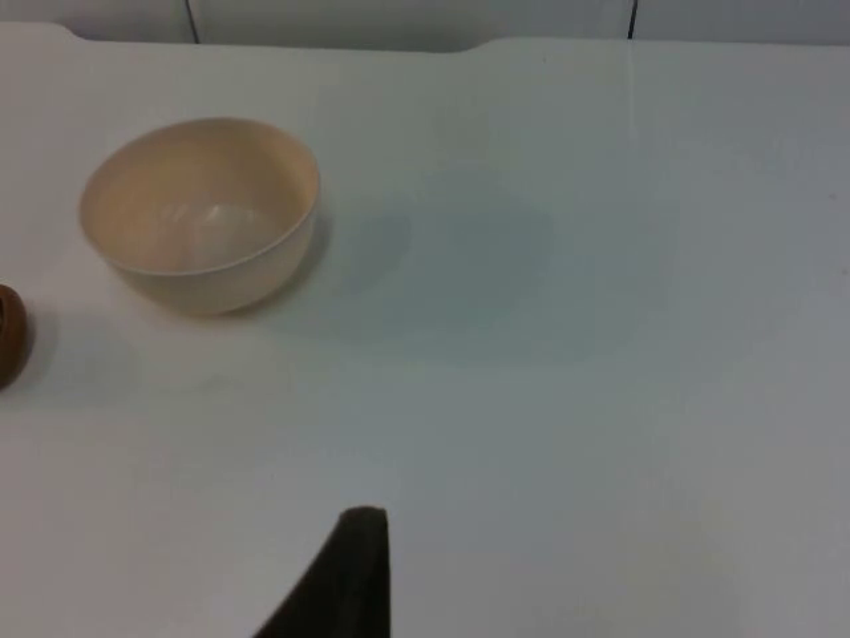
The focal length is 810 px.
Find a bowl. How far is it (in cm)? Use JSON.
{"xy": [201, 214], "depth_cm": 56.8}
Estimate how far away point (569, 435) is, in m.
0.454
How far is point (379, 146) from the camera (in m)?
0.631
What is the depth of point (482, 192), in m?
0.592
